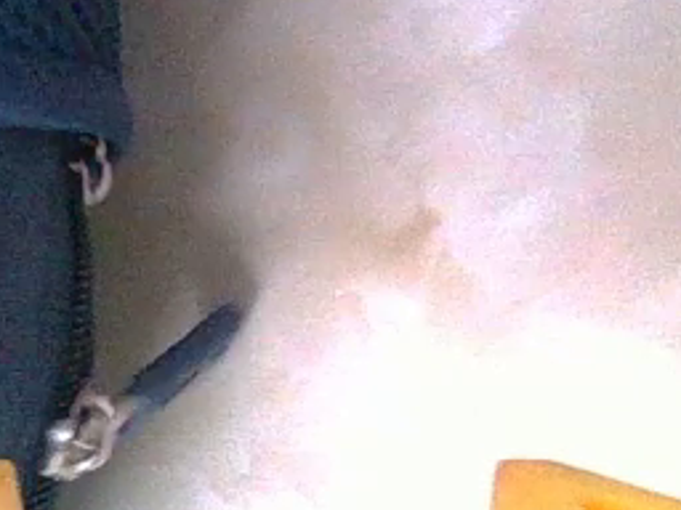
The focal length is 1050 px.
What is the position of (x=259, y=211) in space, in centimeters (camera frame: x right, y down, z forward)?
(-1.3, -0.7, 17.1)

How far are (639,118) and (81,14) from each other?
0.075 m

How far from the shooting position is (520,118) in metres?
0.150

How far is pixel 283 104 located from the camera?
0.554 feet

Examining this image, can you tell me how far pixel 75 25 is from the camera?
0.127m

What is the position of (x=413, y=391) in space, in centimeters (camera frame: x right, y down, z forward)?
(1.0, 2.0, 15.8)

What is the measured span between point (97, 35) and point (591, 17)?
6.8 cm

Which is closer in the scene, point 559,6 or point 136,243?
point 559,6

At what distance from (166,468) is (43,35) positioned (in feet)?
0.275

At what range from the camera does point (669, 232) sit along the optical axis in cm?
14.1

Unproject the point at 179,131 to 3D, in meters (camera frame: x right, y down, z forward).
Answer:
(-0.028, -0.021, 0.179)

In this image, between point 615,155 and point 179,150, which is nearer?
point 615,155

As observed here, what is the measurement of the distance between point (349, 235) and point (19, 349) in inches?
2.16

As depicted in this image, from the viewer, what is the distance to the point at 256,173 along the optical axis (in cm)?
17.1

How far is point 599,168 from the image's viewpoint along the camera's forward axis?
5.71 inches

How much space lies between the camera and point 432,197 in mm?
157

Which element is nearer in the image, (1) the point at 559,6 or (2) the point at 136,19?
(1) the point at 559,6

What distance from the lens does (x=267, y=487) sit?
17.0 cm

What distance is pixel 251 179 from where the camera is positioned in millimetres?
172

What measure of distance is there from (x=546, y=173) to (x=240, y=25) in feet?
0.191

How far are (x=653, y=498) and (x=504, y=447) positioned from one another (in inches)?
2.56
